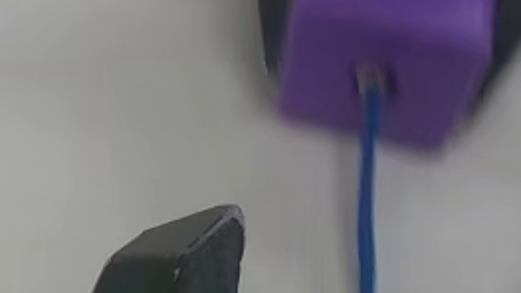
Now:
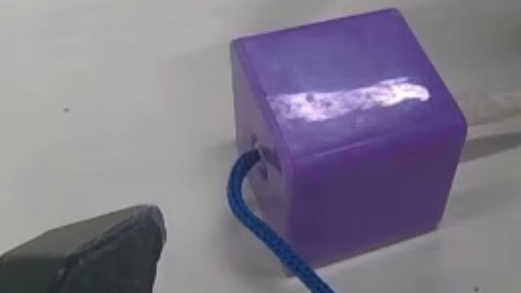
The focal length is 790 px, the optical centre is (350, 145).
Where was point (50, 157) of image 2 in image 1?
out of view
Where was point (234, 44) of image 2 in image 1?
moved
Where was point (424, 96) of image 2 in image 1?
moved
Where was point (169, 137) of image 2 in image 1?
out of view
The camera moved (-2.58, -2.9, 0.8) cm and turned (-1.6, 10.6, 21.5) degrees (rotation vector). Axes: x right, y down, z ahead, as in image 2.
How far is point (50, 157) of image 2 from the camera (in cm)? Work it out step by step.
Match in image 1: out of view, so can't triangulate
Estimated depth ≈ 14.2 cm
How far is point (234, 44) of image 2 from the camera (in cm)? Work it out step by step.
Match in image 1: it moved, so can't triangulate
Estimated depth ≈ 12.7 cm
